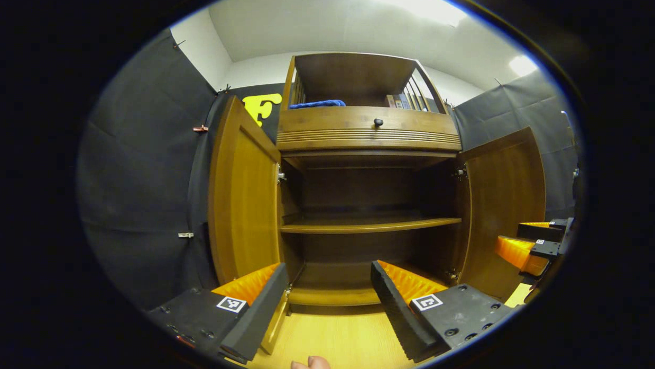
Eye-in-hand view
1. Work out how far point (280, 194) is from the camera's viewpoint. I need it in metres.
0.47 m
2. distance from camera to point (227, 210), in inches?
7 in
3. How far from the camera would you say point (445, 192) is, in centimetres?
50 cm
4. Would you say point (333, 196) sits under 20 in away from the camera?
No
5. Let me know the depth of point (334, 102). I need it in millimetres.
506 mm
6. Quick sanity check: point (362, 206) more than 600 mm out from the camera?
Yes
